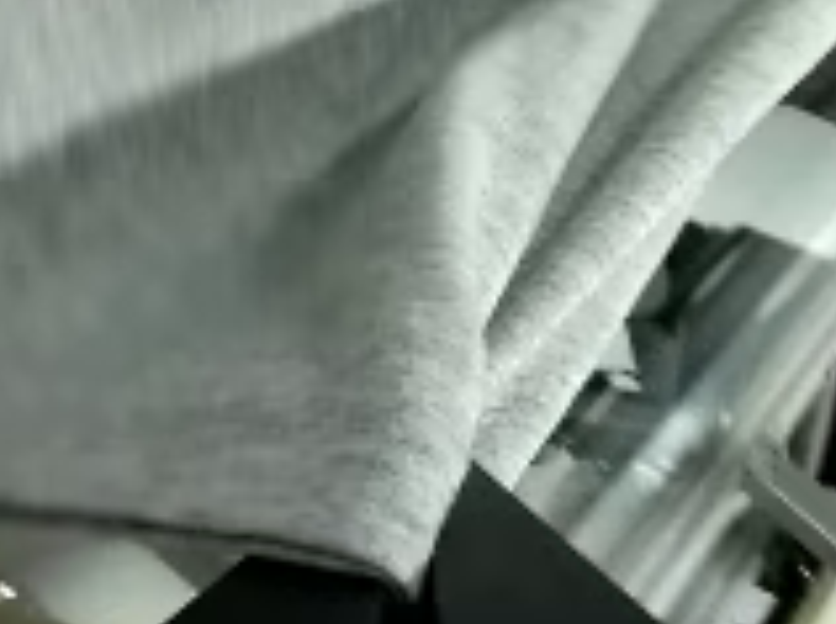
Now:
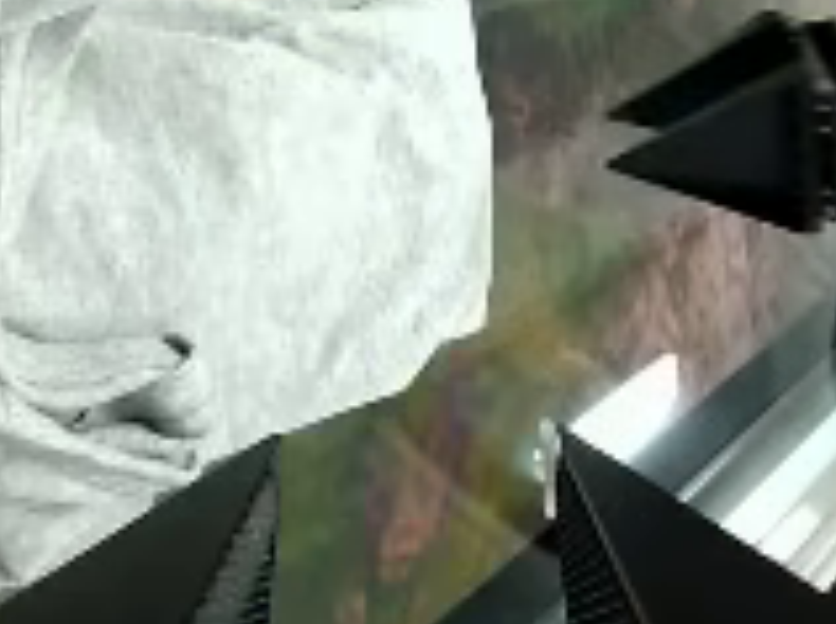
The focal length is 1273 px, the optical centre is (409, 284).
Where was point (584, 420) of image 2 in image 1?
[744, 128]
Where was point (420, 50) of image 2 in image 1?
out of view
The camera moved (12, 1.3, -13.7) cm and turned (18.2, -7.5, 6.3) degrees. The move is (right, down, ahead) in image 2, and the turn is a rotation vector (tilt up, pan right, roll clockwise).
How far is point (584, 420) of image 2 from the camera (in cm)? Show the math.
Match in image 1: (744, 128)
Lens distortion: small
Corrected for the turn = (744, 128) rotated by (-18.2, 7.5, -6.3) degrees = (936, 490)
Parallax in x = 936 - 584 = 352 px
Pixels from centre = 936 - 409 = 527 px
Depth = (focal length * move right - pixels from centre * move ahead) / parallax = (1273 * 12 - 527 * (-13.7)) / 352 = (15276 - (-7219.9)) / 352 = 22495.9 / 352 = 63.9 cm
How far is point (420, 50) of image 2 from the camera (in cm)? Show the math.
Match in image 1: out of view, so can't triangulate
Depth ≈ 50.3 cm
